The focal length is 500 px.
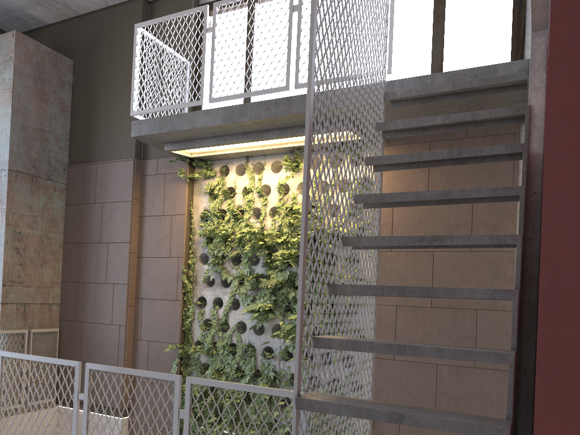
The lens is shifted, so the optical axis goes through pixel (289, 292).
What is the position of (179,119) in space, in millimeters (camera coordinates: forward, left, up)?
(4763, 1057, 1655)

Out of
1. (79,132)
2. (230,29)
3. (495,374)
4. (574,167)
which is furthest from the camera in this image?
(79,132)

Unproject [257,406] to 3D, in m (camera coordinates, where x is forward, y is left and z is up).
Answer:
(5.38, 0.35, -1.24)

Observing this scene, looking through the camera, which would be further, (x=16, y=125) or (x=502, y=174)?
(x=16, y=125)

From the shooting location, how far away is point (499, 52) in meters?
4.46

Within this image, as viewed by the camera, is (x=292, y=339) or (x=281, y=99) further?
(x=292, y=339)

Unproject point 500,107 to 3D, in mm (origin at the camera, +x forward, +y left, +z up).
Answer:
(3870, -1644, 1442)

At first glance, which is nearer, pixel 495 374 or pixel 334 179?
pixel 334 179

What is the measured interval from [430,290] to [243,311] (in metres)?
3.06

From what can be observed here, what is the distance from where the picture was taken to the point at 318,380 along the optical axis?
2.77 metres

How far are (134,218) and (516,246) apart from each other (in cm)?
459

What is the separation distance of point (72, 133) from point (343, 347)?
18.2 feet

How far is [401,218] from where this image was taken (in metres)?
4.60

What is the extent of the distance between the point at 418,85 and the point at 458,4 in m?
1.55

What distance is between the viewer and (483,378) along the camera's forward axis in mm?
4242

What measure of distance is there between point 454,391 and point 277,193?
271 cm

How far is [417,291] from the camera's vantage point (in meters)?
2.60

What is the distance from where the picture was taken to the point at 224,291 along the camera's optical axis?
18.6 feet

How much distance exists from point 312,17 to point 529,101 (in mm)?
1495

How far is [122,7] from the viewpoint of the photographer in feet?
20.3

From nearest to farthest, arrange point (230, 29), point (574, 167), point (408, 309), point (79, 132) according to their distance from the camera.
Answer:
point (574, 167) → point (408, 309) → point (230, 29) → point (79, 132)

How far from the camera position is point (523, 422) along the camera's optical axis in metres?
3.04

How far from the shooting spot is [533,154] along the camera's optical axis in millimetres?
3064
